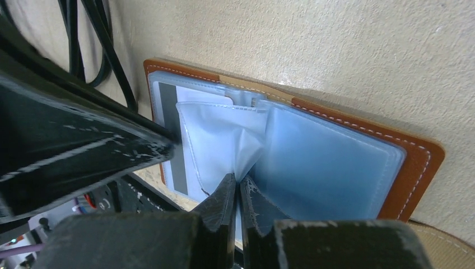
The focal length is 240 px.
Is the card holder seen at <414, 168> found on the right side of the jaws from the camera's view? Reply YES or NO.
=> YES
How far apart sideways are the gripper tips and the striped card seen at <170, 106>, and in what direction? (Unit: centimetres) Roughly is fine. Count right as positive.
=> -4
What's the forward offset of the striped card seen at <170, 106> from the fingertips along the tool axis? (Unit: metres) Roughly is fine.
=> 0.03
